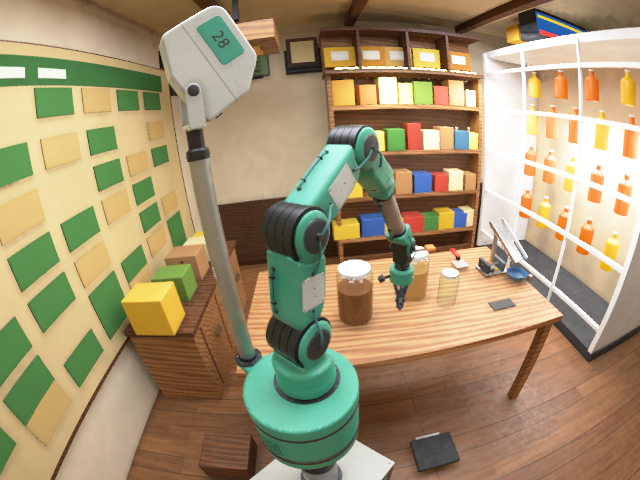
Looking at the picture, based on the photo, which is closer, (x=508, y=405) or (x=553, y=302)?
(x=508, y=405)

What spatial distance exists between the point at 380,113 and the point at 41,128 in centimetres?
310.7

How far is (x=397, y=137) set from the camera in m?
2.98

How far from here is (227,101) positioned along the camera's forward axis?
610mm

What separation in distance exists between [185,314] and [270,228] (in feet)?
4.89

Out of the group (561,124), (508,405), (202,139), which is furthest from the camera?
(561,124)

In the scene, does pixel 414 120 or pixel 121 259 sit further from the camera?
pixel 414 120

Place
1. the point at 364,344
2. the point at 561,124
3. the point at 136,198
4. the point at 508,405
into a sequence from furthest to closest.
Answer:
the point at 561,124
the point at 136,198
the point at 508,405
the point at 364,344

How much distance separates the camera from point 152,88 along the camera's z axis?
2165 mm

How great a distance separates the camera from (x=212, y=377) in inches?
71.46

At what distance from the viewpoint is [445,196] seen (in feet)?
11.53

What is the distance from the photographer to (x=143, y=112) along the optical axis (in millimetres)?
2053

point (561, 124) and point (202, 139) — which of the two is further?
point (561, 124)

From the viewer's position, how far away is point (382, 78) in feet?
8.92

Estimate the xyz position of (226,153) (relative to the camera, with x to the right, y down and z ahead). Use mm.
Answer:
(-1140, -1055, 3391)

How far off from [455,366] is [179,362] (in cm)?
202.3

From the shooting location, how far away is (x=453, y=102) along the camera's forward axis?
2.84m

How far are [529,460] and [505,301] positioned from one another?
3.491 feet

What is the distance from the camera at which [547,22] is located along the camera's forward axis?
1687 millimetres

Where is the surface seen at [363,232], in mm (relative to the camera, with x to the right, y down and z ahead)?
(506, -87, 3421)

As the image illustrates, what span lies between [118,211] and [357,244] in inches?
107.89

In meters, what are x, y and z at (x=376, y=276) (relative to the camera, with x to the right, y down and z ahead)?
(0.364, 0.235, 1.878)

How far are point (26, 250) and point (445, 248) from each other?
400.1 cm
